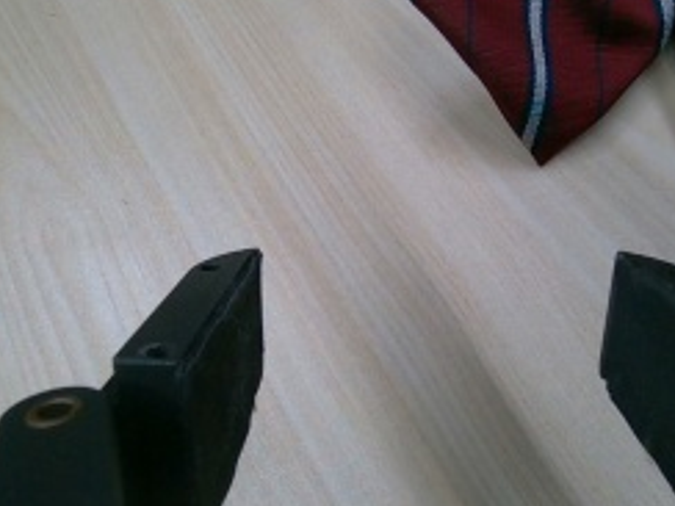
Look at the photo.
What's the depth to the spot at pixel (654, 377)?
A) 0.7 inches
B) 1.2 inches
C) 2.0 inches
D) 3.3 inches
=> D
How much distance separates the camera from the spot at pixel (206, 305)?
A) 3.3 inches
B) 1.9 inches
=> A
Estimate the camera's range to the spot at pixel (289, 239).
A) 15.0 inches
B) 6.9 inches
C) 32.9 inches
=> B
